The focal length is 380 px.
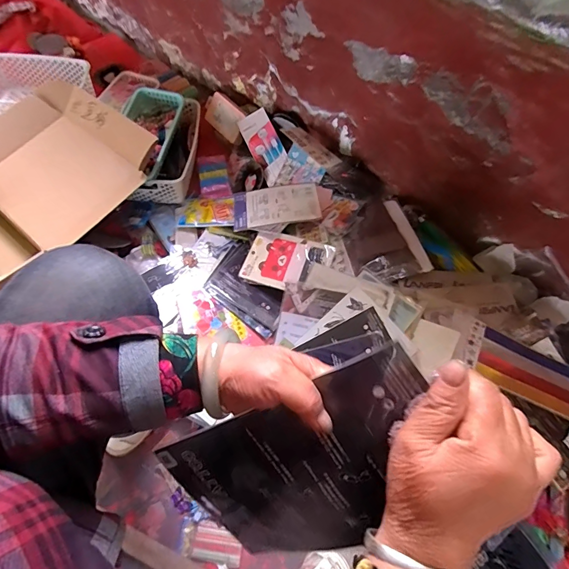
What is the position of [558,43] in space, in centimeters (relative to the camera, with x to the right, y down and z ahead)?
(37.1, -32.6, 51.4)

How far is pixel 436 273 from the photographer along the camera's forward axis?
0.749 meters

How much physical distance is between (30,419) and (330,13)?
0.776 m

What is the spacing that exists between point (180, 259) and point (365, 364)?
636 mm

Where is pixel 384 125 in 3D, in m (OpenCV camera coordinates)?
(0.212, -0.337, 0.808)

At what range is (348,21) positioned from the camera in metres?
0.683

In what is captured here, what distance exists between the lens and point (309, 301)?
0.756 m

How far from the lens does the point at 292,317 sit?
0.766 metres

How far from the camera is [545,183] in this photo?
0.659m

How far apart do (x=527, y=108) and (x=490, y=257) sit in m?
0.308

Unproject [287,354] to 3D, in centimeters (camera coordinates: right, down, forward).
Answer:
(0.2, 5.3, 28.8)

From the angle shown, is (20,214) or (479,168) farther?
(20,214)

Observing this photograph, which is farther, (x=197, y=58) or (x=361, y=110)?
(x=197, y=58)

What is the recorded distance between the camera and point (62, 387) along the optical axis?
0.285m

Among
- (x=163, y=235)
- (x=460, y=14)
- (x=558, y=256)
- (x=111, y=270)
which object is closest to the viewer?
(x=111, y=270)

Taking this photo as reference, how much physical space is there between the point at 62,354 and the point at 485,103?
2.323 feet

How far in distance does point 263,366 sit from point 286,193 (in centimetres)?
67.2

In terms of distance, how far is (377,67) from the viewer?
71.1 centimetres

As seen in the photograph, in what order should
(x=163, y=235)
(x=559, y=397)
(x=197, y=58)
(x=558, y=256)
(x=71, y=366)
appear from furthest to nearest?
(x=197, y=58) → (x=163, y=235) → (x=558, y=256) → (x=559, y=397) → (x=71, y=366)

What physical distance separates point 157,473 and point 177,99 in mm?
846

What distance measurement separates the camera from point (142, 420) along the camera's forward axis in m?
0.304

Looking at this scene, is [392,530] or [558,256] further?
[558,256]

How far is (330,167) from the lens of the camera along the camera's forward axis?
2.918ft
